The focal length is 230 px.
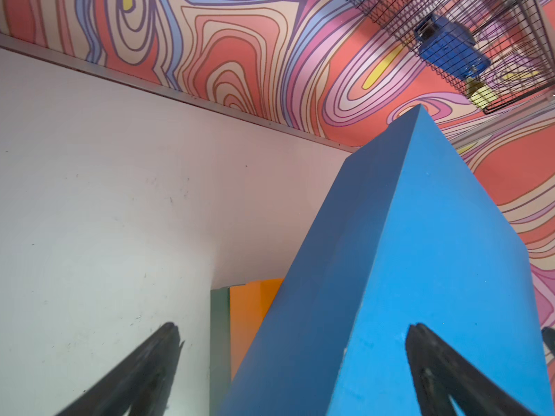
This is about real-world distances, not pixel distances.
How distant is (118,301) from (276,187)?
35.9cm

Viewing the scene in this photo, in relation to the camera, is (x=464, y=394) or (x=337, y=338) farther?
(x=337, y=338)

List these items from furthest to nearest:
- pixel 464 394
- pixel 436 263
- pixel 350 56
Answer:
pixel 350 56 → pixel 436 263 → pixel 464 394

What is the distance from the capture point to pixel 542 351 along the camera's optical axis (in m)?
0.227

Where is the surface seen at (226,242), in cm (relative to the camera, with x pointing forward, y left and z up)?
(47.3, 10.0, -6.3)

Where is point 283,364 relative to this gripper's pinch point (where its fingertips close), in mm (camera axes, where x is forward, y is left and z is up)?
(66, 1, -52)

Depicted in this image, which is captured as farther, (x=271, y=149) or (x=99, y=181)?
(x=271, y=149)

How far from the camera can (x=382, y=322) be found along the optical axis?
0.140 metres

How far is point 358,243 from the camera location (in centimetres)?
18.0

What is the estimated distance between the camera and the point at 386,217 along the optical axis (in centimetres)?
17.3

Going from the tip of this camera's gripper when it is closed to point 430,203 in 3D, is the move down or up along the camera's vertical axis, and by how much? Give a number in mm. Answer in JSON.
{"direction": "up", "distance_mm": 53}

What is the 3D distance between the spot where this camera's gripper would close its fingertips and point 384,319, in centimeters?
7.9

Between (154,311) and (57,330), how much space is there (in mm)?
114

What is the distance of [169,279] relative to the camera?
410 mm

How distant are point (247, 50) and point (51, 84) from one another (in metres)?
0.337

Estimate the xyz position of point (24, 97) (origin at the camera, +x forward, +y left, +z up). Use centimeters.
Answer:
(38.4, 39.3, 16.3)

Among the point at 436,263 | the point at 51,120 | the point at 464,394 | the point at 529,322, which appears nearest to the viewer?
the point at 464,394

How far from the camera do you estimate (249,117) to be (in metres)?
0.600

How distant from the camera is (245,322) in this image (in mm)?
271

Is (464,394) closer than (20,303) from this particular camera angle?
Yes

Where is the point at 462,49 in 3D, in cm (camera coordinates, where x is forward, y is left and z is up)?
(27.8, -23.4, 18.7)

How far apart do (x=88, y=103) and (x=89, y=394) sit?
504mm

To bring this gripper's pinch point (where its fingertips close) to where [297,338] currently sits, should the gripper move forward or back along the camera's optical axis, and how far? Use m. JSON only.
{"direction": "forward", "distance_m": 0.071}

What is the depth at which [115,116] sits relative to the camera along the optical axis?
0.438 m

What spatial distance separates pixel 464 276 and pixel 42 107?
1.999ft

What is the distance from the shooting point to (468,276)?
0.199 metres

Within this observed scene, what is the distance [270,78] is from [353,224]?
43.4 centimetres
